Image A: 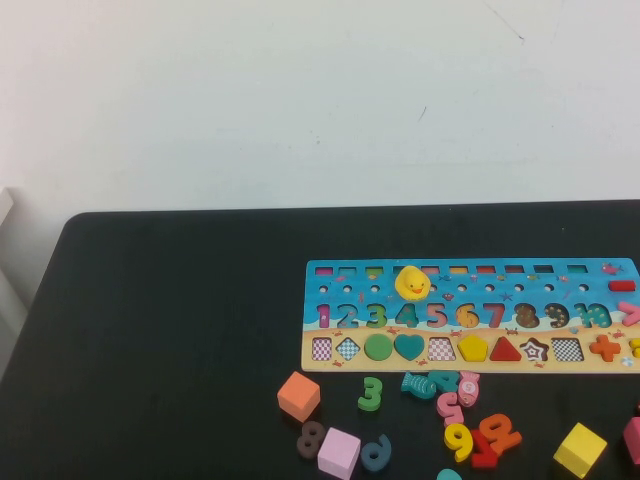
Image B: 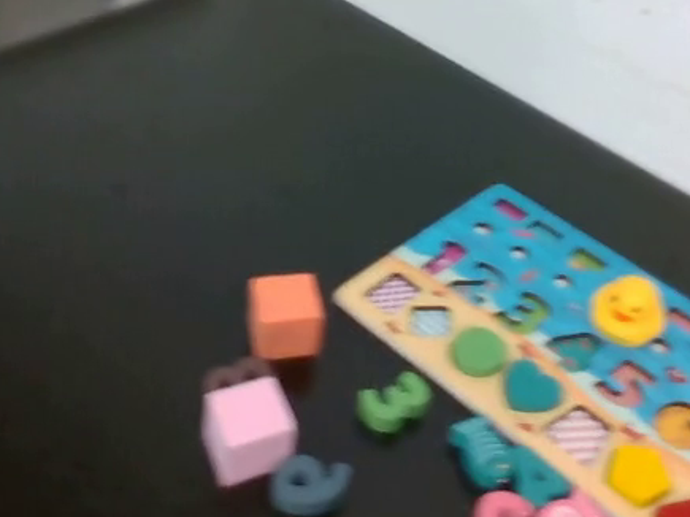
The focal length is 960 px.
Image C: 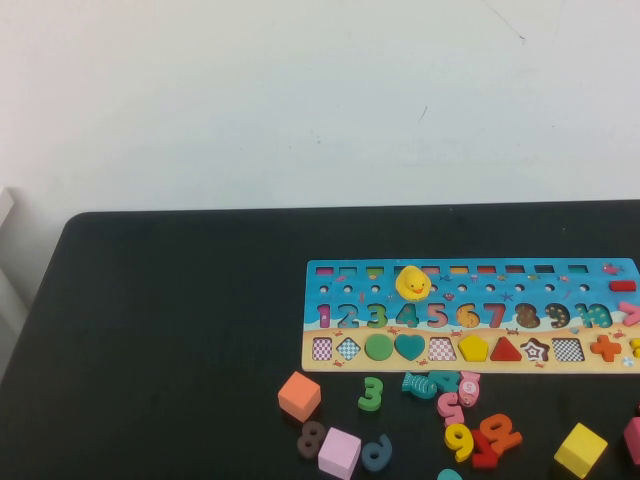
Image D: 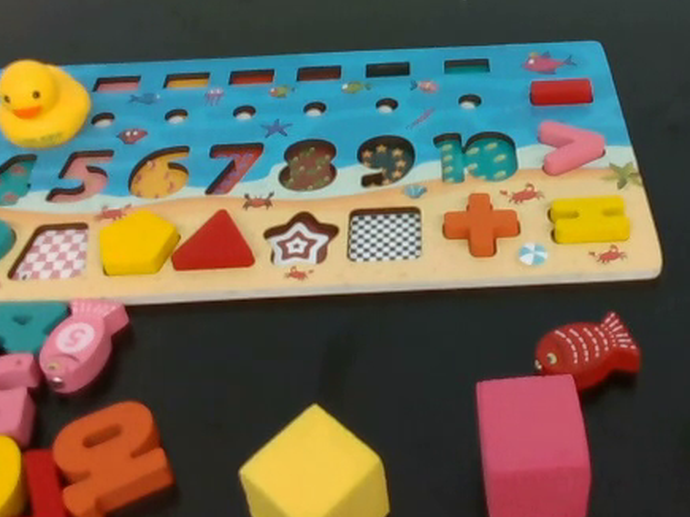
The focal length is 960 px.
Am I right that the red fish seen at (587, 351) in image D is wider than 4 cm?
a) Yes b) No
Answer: b
